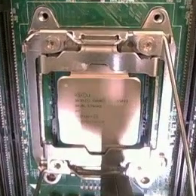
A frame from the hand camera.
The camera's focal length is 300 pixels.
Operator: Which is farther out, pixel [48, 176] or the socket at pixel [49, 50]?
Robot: Pixel [48, 176] sits farther back.
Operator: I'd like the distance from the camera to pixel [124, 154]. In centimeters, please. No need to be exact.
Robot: Pixel [124, 154] sits about 17 cm away.
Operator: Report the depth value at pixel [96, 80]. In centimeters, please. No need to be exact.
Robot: Depth: 15 cm.
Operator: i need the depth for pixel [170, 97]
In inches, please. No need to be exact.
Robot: The depth is 6 in.
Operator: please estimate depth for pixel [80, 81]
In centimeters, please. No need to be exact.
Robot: That's 15 cm.
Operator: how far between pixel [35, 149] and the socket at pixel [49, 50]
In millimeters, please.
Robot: My estimate is 60 mm.
